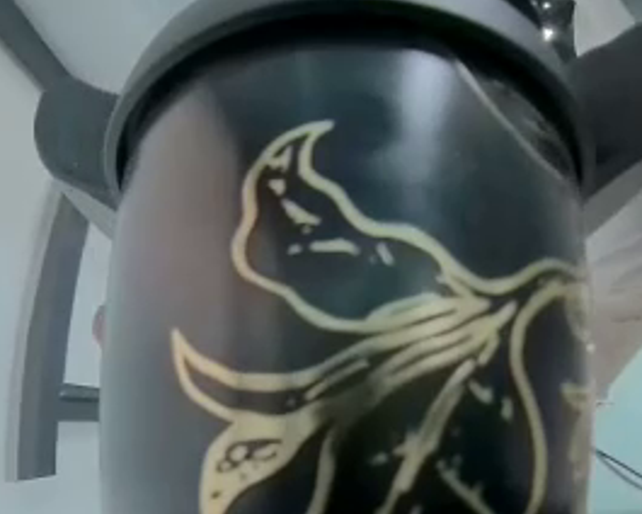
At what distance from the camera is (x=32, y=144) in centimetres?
93.1

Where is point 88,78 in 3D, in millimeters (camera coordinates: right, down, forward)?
(-706, -590, 1050)

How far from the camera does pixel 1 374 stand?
0.727 metres

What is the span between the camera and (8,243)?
821 mm

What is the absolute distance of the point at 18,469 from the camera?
0.665 metres

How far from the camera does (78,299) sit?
3.499 feet

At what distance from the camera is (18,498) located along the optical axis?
0.650 m

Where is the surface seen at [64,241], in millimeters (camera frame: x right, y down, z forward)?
(-734, -81, 963)

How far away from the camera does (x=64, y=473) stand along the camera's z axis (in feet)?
2.733

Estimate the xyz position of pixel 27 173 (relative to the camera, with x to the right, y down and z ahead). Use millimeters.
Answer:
(-810, -280, 909)

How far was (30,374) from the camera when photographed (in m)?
0.778

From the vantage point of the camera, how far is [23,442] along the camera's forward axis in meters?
0.698
